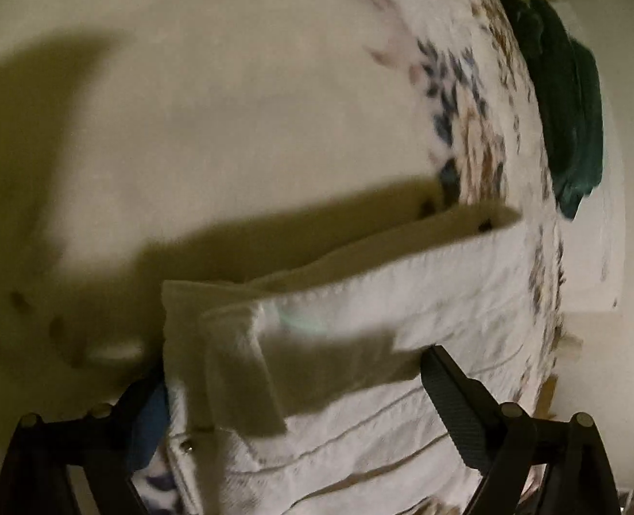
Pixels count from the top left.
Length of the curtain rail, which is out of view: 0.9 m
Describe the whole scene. A folded, pale piece of stitched fabric lies on a cream surface covered in cloth with a floral pattern, between two dark gripper fingers. A dark green item sits near the top right corner. The light is dim and yellowish, and shadows fall across the fabric.
Depth to the point at [188, 445], please. 73 millimetres.
Camera distance of the floral bedspread at [472, 94]? 186 millimetres.
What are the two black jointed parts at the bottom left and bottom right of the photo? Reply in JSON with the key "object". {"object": "gripper fingers"}
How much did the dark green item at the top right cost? The photo can't show what it cost.
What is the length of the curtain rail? 0.9 m
Give an estimate of the distance between the point at [188, 445] and the floral bedspread at [472, 94]. 274 millimetres.
